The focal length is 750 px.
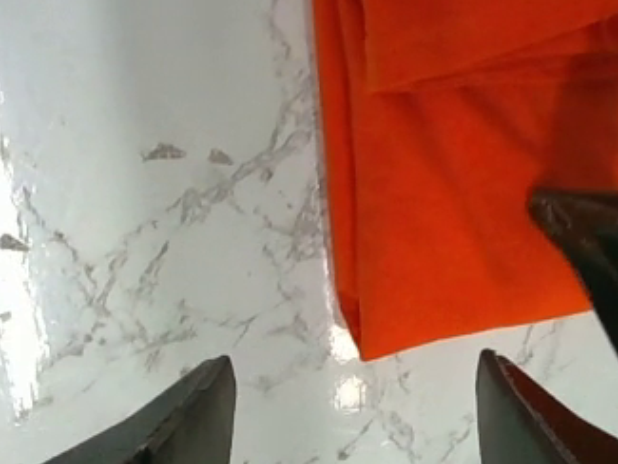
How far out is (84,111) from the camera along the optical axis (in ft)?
0.87

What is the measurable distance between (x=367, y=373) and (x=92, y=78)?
0.17 metres

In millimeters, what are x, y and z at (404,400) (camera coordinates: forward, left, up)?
(337, -44, -77)

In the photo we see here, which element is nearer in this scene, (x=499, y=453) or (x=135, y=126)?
(x=499, y=453)

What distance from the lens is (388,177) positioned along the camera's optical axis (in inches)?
10.94

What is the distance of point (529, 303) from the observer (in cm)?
30.4

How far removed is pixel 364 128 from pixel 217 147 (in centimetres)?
5.5

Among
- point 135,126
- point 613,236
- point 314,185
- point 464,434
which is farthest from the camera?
point 464,434

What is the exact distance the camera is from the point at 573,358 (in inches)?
13.98

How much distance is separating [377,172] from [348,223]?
0.03 m

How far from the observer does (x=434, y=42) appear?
250mm

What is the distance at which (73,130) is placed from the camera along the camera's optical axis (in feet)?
0.88

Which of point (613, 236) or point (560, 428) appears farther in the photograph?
point (613, 236)

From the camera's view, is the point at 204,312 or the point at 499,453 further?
the point at 204,312

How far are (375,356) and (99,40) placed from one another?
0.16 m

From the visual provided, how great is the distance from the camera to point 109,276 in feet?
0.94

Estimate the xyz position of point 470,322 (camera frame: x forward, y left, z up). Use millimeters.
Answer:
(302, -67, -37)

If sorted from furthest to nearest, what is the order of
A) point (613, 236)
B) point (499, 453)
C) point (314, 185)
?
1. point (314, 185)
2. point (613, 236)
3. point (499, 453)

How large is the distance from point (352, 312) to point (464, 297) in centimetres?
4.6

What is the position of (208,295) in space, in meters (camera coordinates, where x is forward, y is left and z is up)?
(0.297, 0.039, -0.025)

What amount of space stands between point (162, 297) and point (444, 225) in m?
0.11

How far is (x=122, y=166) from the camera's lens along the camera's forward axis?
0.900 feet

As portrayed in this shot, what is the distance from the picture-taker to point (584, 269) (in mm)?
265
